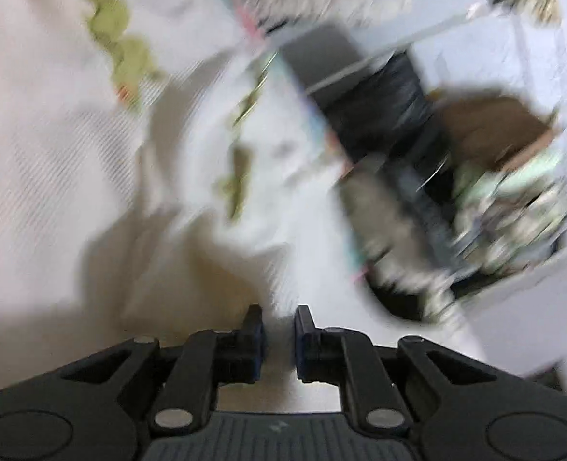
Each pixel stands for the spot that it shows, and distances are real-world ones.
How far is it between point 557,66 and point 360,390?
211.9cm

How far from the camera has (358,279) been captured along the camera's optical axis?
589 millimetres

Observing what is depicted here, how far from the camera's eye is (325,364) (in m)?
0.097

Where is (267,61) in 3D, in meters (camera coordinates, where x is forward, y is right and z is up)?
(0.665, -0.031, 0.337)

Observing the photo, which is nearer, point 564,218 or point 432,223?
point 432,223

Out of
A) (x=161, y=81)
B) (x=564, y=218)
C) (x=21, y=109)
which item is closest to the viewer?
(x=21, y=109)

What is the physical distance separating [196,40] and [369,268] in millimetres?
494

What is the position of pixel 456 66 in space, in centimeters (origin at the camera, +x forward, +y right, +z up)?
(142.6, 80.5, 76.2)

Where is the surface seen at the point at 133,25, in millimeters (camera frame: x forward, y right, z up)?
(234, -117, 162)

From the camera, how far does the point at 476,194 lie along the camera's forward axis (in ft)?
4.683

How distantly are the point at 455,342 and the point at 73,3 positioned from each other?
0.600m

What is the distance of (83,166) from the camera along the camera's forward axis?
5.71 inches

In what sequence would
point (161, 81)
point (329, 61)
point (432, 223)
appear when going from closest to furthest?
1. point (161, 81)
2. point (432, 223)
3. point (329, 61)

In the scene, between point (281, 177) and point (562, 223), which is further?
point (562, 223)

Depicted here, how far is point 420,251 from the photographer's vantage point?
649 millimetres

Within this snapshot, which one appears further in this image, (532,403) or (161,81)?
(161,81)

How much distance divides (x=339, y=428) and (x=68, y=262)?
0.114m

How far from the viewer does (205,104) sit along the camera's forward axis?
0.281m

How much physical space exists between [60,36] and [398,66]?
4.094 ft

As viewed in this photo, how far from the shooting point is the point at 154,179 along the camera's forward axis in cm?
19.2

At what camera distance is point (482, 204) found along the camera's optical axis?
158.5 cm

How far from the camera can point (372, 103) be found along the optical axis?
123.1 centimetres

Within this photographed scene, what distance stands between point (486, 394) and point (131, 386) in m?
0.078
